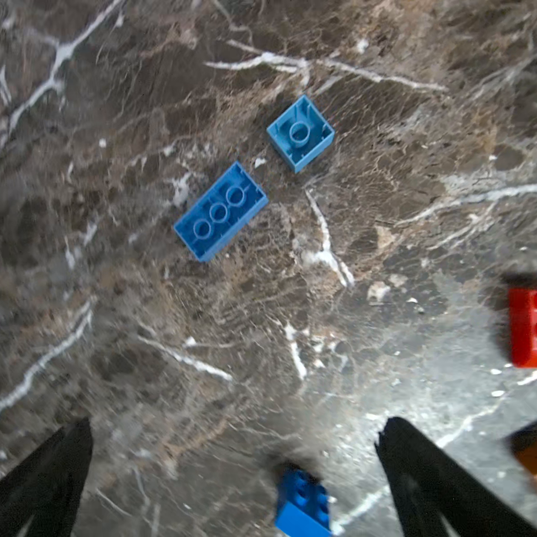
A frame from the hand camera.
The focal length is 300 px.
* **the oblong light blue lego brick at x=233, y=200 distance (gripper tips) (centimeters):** 15.3
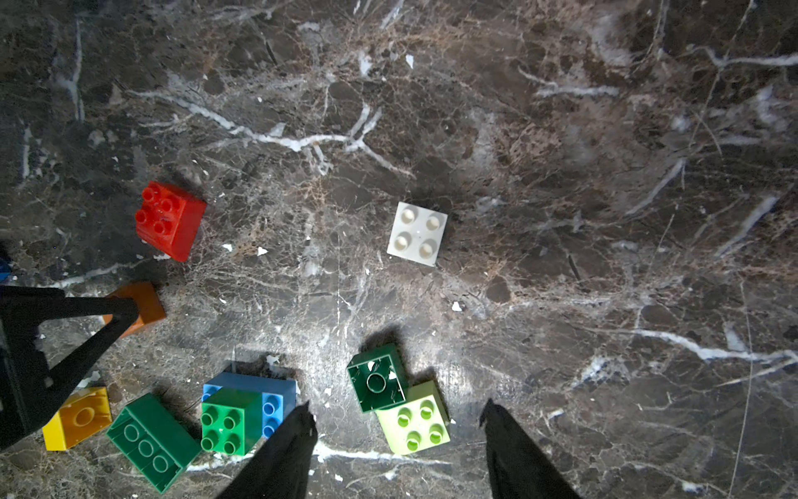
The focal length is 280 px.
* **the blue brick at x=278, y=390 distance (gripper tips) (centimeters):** 14.6
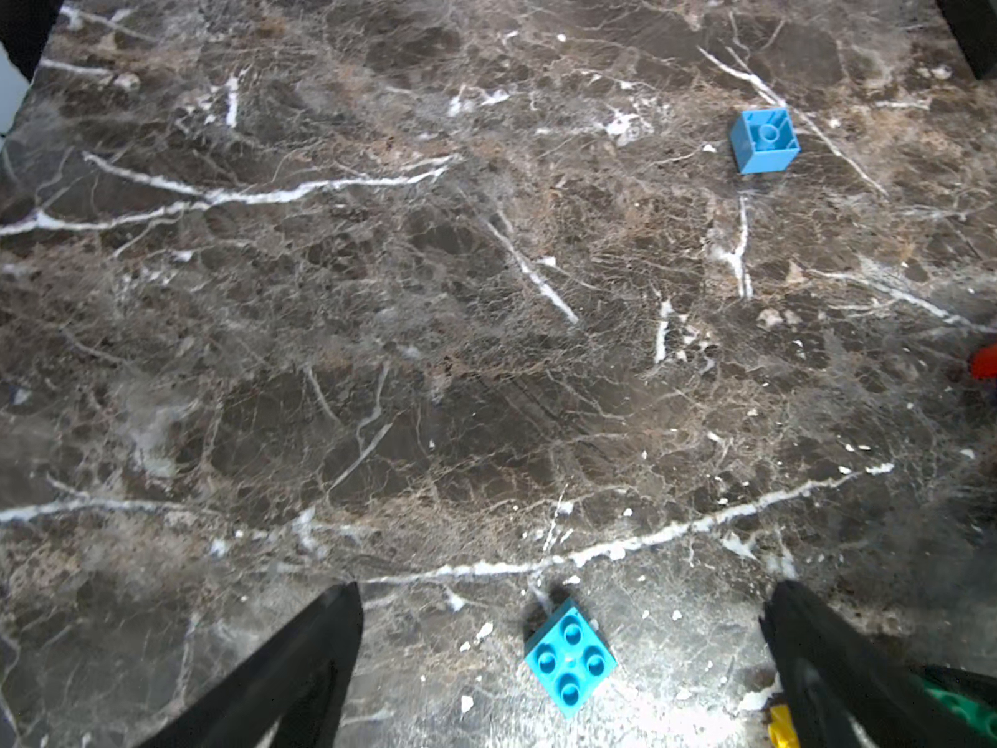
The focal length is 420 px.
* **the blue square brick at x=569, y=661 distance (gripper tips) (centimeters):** 12.7
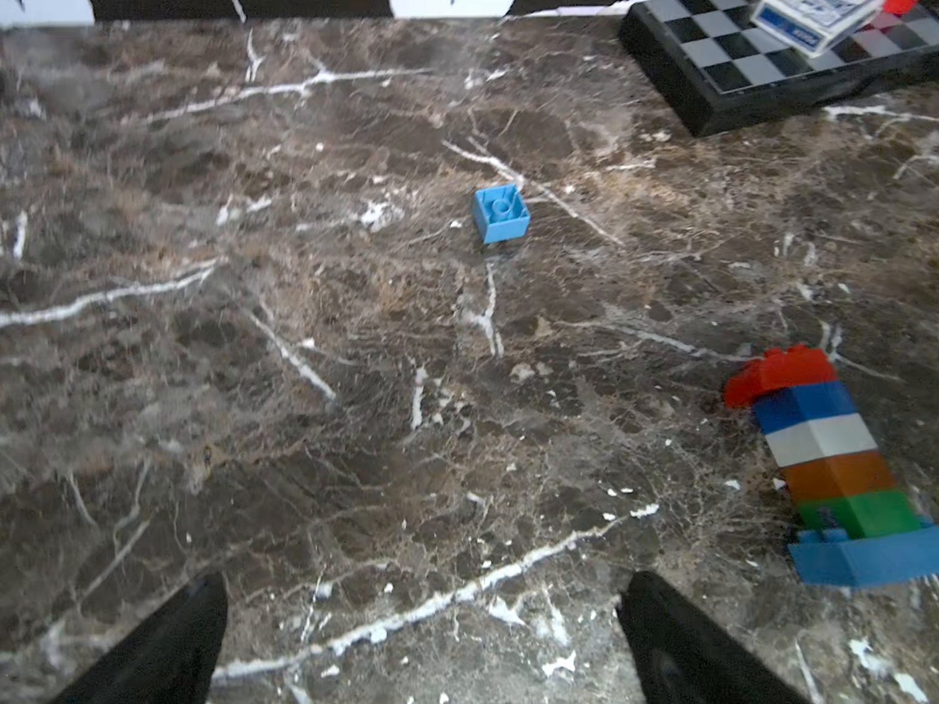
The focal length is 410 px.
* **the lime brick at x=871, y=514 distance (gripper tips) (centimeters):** 26.3
